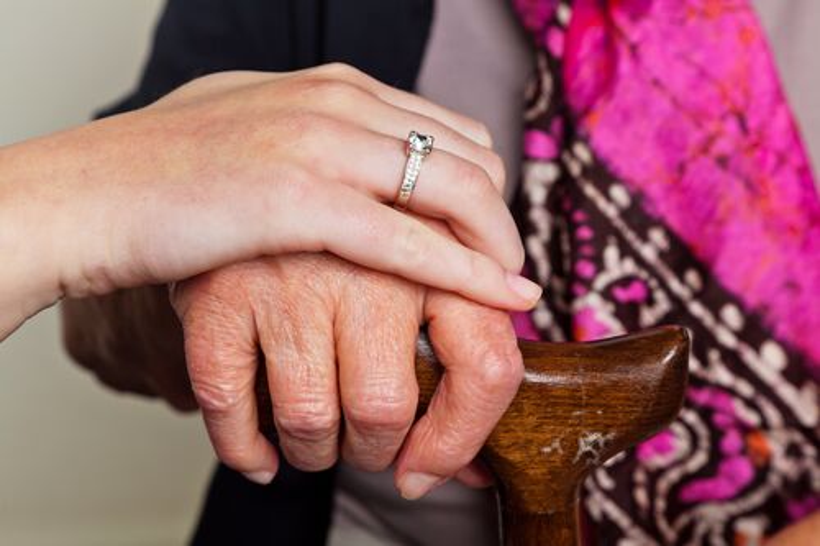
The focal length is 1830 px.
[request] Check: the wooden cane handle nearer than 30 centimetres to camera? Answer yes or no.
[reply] no
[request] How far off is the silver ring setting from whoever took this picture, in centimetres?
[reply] 48.5 centimetres
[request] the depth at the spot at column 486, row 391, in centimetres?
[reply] 48.1 centimetres
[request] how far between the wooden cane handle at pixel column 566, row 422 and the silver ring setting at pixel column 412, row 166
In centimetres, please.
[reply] 7.9 centimetres
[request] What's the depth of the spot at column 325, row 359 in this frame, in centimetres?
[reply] 48.1 centimetres
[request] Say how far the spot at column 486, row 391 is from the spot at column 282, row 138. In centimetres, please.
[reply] 8.5 centimetres
